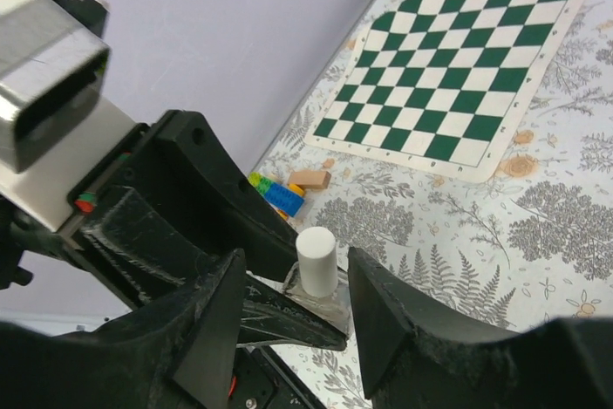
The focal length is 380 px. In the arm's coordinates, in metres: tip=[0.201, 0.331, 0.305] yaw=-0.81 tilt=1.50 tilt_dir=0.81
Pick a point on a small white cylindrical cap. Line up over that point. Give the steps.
Small white cylindrical cap: at (316, 241)
Spot straight below the gripper: (296, 257)
Gap right in the picture ≈ 0.010 m
Gap up in the picture ≈ 0.003 m
Picture right, in the arm's axes = (cos(yaw), sin(yaw)) = (cos(-0.81), sin(-0.81)) = (0.689, -0.724)
Picture up, in the arm's axes = (-sin(yaw), cos(yaw)) = (0.724, 0.689)
Move = gap right * picture right + gap up * picture up = 0.010 * (0.689, -0.724) + 0.003 * (0.724, 0.689) = (0.009, -0.005) m
New position = tip + move = (0.201, 0.331) + (0.009, -0.005) = (0.210, 0.326) m
Distance to move = sqrt(0.009^2 + (-0.005)^2) = 0.010 m
Lined up to begin with (within 0.02 m)? 0.010 < 0.02, so yes
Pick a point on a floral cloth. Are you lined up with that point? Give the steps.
Floral cloth: at (531, 246)
Spot straight below the gripper: (296, 257)
Gap right in the picture ≈ 0.073 m
Gap up in the picture ≈ 0.114 m
Picture right, in the arm's axes = (cos(yaw), sin(yaw)) = (cos(-0.81), sin(-0.81)) = (0.689, -0.724)
Picture up, in the arm's axes = (-sin(yaw), cos(yaw)) = (0.724, 0.689)
Move = gap right * picture right + gap up * picture up = 0.073 * (0.689, -0.724) + 0.114 * (0.724, 0.689) = (0.133, 0.026) m
New position = tip + move = (0.201, 0.331) + (0.133, 0.026) = (0.334, 0.357) m
Distance to move = sqrt(0.133^2 + 0.026^2) = 0.136 m
Lined up (within 0.02 m)? 0.136 >= 0.02, so no
